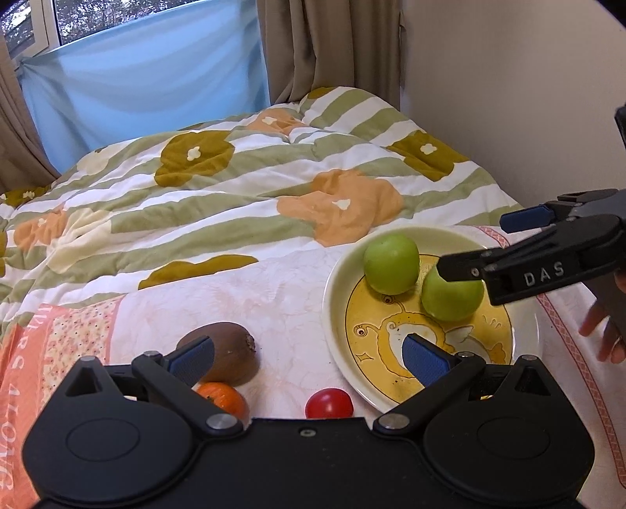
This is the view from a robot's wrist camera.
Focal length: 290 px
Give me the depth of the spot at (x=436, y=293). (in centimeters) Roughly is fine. ~22cm
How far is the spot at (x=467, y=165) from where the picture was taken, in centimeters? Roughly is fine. ~67cm
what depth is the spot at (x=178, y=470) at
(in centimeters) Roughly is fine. ~4cm
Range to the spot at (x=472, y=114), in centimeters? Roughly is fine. ~84cm
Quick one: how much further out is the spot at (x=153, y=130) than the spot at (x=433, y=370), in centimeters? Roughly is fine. ~100cm
